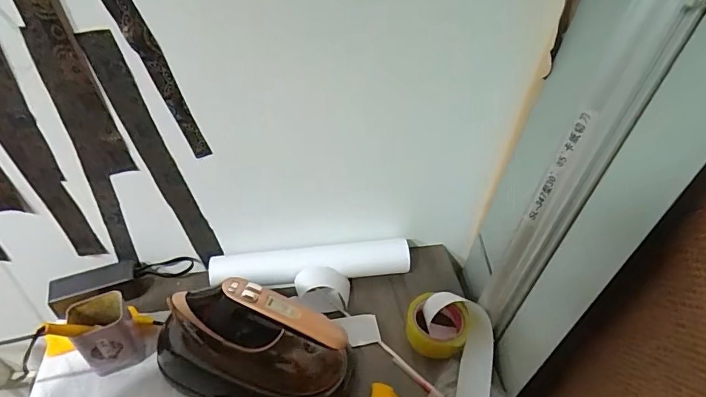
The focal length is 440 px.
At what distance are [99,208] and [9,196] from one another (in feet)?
0.402

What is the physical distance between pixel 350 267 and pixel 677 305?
494mm

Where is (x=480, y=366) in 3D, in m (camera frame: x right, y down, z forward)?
(0.195, 0.257, 0.682)

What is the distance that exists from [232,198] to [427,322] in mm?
389

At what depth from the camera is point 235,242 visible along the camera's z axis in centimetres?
81.0

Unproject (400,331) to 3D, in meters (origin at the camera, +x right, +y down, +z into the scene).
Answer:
(0.086, 0.243, 0.813)

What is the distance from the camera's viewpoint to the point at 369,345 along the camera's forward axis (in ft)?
2.388

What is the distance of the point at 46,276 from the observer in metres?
0.798

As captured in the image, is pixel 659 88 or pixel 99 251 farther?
pixel 99 251

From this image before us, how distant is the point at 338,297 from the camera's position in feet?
2.585

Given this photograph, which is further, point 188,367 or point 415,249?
point 415,249

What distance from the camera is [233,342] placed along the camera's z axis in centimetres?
59.6

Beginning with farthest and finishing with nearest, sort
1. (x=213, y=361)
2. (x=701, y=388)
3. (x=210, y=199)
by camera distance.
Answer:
(x=210, y=199) → (x=213, y=361) → (x=701, y=388)

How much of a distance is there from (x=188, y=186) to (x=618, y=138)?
1.979 ft

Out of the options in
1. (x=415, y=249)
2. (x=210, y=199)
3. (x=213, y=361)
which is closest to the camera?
(x=213, y=361)

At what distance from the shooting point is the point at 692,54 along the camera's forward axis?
390 millimetres

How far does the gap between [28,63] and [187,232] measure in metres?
0.346

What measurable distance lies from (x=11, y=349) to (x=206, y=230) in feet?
1.801

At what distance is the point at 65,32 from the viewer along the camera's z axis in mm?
535

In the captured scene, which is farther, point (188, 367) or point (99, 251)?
point (99, 251)

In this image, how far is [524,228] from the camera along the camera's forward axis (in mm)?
621

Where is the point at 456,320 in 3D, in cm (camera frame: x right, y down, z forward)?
(16.9, 20.0, 72.7)

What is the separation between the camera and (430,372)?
70.2 cm
